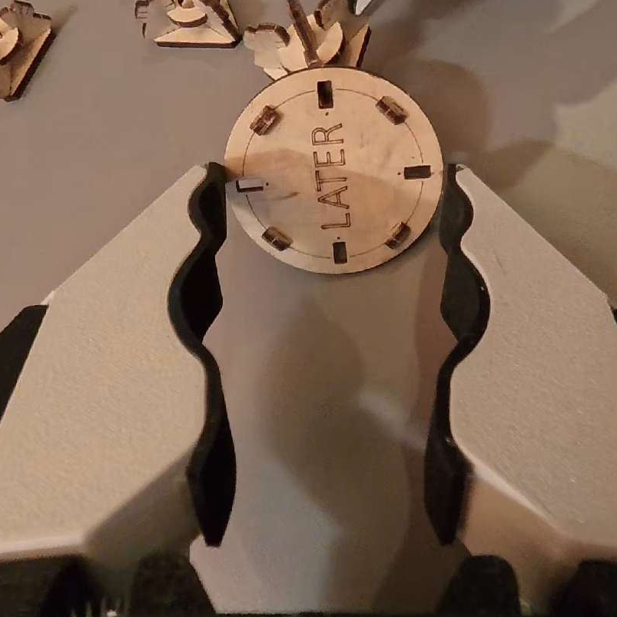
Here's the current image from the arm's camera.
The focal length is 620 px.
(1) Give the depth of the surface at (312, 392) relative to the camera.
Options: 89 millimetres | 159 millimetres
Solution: 159 millimetres
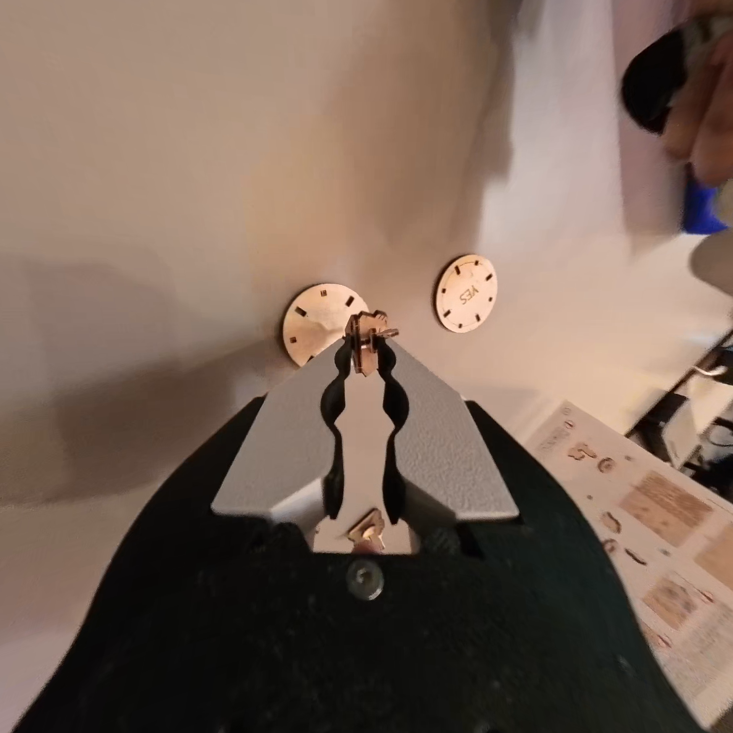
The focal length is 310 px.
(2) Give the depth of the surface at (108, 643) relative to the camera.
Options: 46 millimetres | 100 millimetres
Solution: 46 millimetres
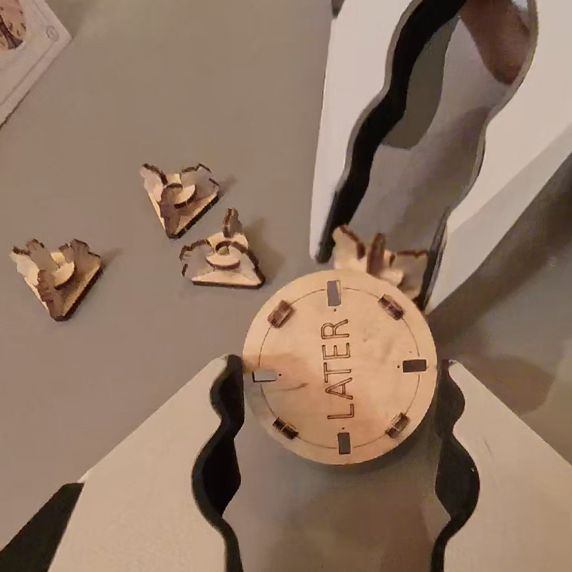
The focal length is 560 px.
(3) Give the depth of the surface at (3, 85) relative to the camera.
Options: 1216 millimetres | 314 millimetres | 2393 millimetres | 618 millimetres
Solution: 314 millimetres
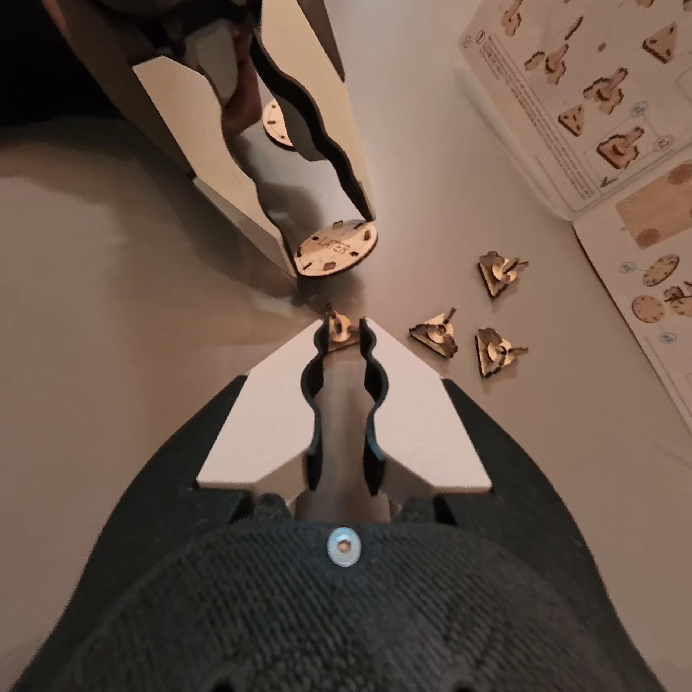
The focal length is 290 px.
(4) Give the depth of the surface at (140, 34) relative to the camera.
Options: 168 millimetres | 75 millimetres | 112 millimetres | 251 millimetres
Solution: 112 millimetres
